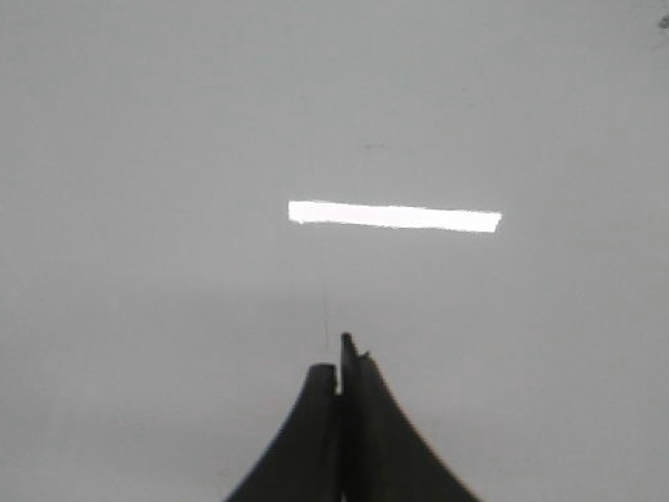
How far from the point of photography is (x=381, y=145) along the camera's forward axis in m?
0.322

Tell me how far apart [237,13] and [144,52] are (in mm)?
51

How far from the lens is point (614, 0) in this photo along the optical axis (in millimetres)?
321

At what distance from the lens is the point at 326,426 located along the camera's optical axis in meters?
0.090

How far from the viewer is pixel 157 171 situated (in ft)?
1.059

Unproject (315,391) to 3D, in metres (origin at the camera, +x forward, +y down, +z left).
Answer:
(0.101, 0.022, 0.003)

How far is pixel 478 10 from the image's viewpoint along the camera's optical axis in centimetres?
32.1

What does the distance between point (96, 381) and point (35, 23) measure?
18.3 cm

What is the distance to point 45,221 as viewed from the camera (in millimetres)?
324

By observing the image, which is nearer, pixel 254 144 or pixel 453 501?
pixel 453 501

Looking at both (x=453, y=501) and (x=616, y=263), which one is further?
(x=616, y=263)

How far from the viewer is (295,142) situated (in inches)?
12.68

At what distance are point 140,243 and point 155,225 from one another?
12 mm

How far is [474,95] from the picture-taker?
321mm

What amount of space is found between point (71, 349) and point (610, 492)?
285mm

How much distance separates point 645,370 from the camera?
32.9 centimetres

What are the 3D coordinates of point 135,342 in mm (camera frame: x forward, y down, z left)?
(326, 46, 101)

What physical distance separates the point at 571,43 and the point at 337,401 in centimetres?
28.4

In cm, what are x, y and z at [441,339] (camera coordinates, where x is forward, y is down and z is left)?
(32.7, 4.5, -5.5)

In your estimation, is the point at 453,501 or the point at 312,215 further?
the point at 312,215

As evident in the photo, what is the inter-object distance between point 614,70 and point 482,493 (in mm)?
226
